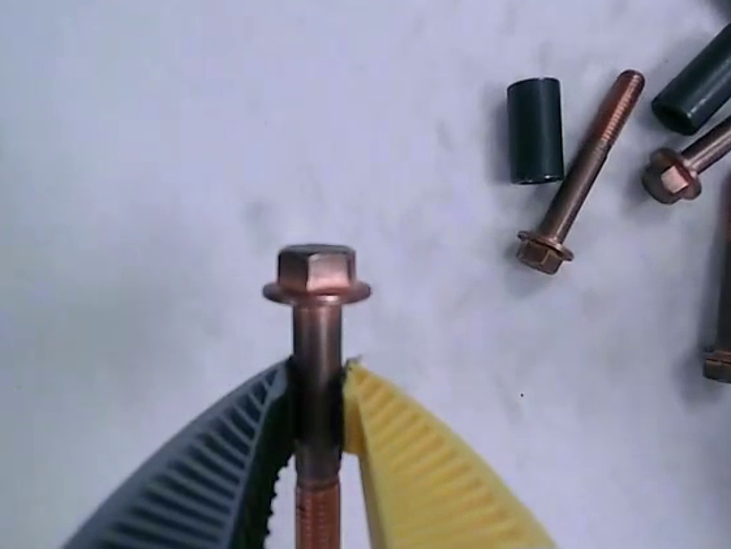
- depth from camera for the copper bolt at <315, 301>
(in cm)
- Roughly 10.4 cm.
- Along the viewing direction, how far away is point <18, 494> (cm)?
- Roughly 24.1 cm.
- what's the real distance the copper bolt at <315, 301> to point <24, 480>
(in cm)
- Roughly 20.7 cm.
- Judge whether point <525, 39> lies more than 30 cm away from the camera. Yes or no?
- No.
